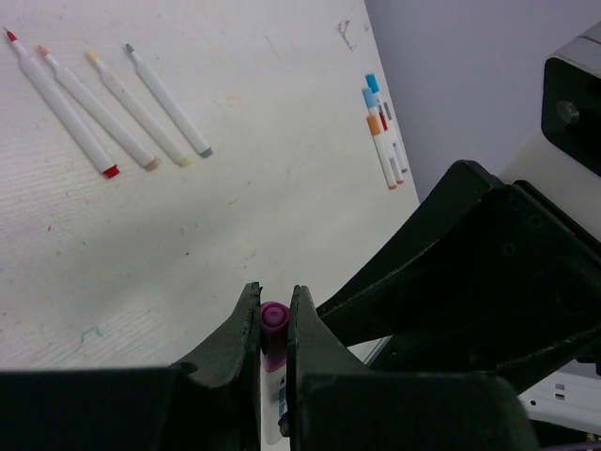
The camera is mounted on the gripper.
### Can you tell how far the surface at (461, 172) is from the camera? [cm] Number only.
14.7

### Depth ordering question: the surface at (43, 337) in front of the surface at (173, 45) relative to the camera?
yes

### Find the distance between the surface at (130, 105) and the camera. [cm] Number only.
30.0

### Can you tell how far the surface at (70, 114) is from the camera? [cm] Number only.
26.4

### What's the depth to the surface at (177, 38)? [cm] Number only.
34.0

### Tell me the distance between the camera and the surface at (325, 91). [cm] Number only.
50.0

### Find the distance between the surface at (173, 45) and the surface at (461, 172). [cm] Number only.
30.3

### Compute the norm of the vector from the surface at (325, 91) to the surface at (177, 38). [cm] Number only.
21.8

